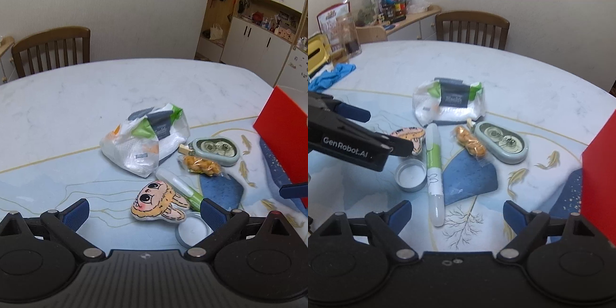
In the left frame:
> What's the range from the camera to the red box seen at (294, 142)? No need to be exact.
approx. 24 cm
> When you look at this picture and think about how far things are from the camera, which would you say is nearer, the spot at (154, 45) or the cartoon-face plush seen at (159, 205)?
the cartoon-face plush seen at (159, 205)
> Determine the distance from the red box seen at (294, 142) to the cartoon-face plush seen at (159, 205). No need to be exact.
approx. 26 cm
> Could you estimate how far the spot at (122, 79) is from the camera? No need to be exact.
approx. 37 cm
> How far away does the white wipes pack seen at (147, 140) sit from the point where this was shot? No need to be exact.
approx. 21 cm
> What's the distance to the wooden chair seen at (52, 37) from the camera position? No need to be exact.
approx. 68 cm
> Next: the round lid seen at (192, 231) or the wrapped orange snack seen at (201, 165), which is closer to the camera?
the round lid
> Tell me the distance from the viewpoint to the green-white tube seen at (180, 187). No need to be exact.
approx. 20 cm
